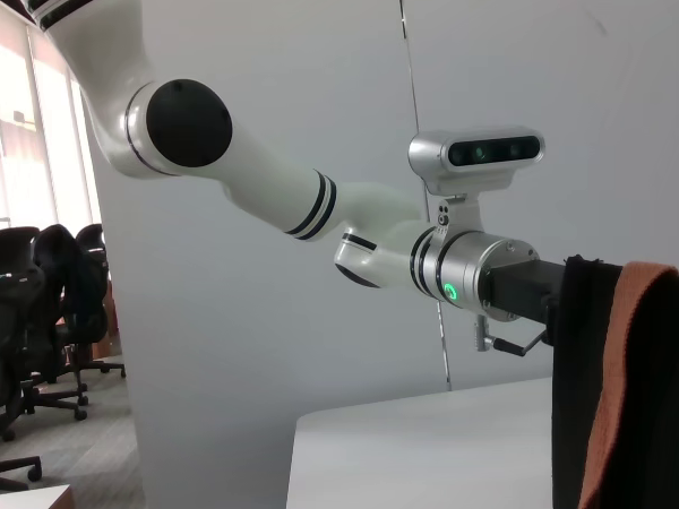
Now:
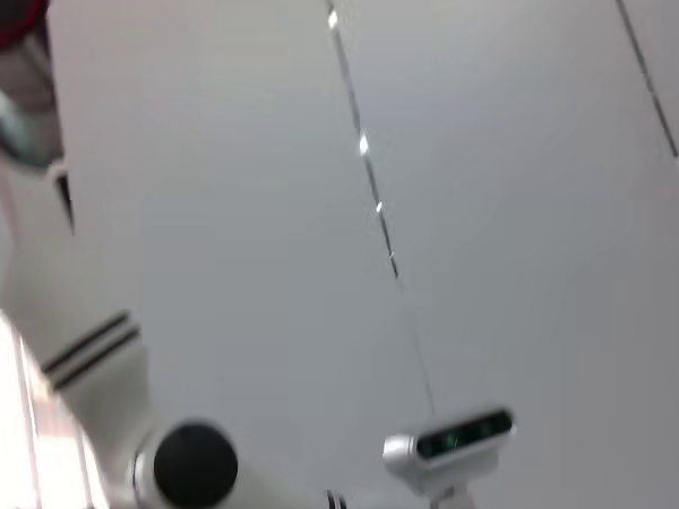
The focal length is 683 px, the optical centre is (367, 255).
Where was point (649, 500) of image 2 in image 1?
[608, 259]
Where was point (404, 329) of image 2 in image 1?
[396, 73]
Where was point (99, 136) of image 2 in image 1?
out of view
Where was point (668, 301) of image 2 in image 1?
[669, 69]
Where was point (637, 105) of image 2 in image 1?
out of view
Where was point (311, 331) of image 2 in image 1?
[300, 65]
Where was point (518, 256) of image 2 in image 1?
[526, 5]
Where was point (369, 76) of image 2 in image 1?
out of view
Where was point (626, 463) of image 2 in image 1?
[593, 223]
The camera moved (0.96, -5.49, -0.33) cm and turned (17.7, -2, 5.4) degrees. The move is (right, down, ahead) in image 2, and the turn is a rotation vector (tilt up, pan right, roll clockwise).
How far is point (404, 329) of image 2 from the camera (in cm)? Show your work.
Match in image 1: (396, 73)
Lens distortion: small
Corrected for the turn = (396, 73) rotated by (-17.7, 2, -5.4) degrees = (412, 285)
Parallax in y = 285 - 329 = -44 px
Pixels from centre = 285 - 255 = 30 px
Depth = (focal length · move down - pixels from centre · move ahead) / parallax = (683 · (-5.49) - 30 · (-0.33)) / (-44) = (-3749.67 - (-9.9)) / (-44) = -3739.77 / (-44) = 85.0 cm
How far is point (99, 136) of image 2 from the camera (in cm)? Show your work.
Match in image 1: out of view, so can't triangulate
Depth by eye ≈ 91.5 cm
